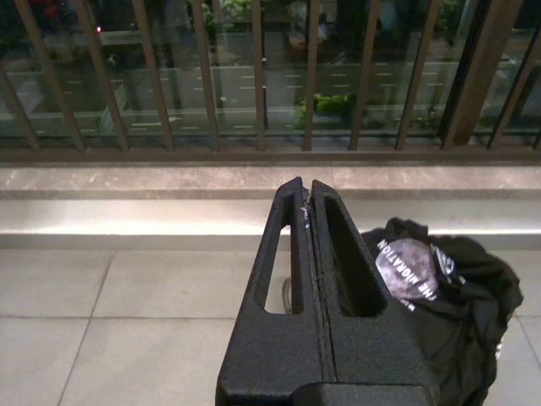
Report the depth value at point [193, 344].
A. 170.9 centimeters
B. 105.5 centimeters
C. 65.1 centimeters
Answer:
B. 105.5 centimeters
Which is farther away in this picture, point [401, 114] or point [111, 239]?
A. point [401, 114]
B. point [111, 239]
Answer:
B. point [111, 239]
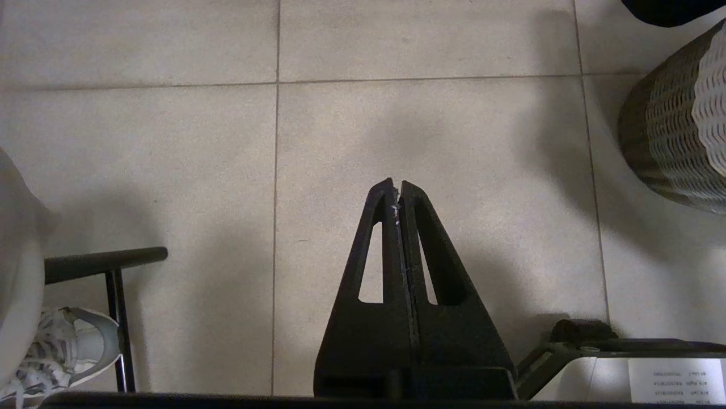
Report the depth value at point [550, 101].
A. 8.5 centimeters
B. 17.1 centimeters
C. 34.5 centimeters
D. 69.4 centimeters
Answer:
D. 69.4 centimeters
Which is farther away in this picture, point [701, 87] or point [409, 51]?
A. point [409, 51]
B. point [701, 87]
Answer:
A. point [409, 51]
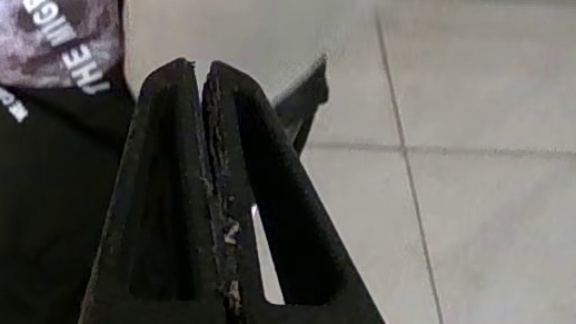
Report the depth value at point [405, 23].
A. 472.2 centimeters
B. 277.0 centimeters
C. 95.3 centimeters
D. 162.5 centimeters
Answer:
C. 95.3 centimeters
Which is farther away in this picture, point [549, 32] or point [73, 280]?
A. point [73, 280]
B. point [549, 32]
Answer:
B. point [549, 32]
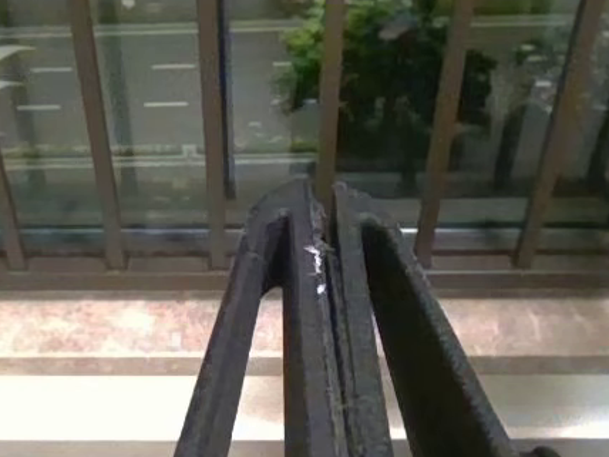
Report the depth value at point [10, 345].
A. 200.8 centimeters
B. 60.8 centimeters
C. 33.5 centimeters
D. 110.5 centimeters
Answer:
D. 110.5 centimeters
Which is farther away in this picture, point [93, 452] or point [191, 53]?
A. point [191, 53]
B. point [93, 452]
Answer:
B. point [93, 452]
